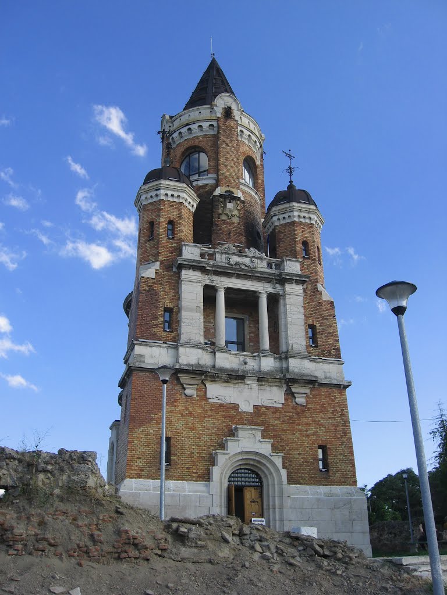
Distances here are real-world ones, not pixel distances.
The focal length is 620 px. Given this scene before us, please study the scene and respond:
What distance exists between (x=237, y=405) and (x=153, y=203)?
10.2 meters

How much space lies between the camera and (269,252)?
3119 centimetres

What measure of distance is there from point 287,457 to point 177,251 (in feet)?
32.6

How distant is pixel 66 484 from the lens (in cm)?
1394

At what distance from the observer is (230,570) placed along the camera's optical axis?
13648mm

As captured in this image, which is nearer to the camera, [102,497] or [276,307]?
[102,497]

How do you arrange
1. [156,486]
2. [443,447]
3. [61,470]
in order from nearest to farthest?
[61,470]
[156,486]
[443,447]

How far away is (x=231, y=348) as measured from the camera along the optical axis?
88.8ft

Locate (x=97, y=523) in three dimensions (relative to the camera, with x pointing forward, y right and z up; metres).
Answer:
(13.35, -2.73, -4.91)

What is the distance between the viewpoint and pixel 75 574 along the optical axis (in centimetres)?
1196

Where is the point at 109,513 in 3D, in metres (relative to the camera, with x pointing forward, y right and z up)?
(13.70, -2.53, -4.83)

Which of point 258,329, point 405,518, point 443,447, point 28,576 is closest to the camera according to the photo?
point 28,576

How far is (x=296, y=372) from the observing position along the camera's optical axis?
25.2 metres

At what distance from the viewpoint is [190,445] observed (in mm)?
22844

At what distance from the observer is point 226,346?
26.0m

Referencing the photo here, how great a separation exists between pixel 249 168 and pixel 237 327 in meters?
11.2

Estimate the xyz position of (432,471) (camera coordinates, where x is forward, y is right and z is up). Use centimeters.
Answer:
(4688, 1589, -1328)

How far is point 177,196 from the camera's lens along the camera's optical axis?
2839 cm

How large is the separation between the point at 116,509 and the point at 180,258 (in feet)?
44.4

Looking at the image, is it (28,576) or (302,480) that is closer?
(28,576)

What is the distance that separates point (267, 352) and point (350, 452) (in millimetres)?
5168

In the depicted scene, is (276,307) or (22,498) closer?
(22,498)

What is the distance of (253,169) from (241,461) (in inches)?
696
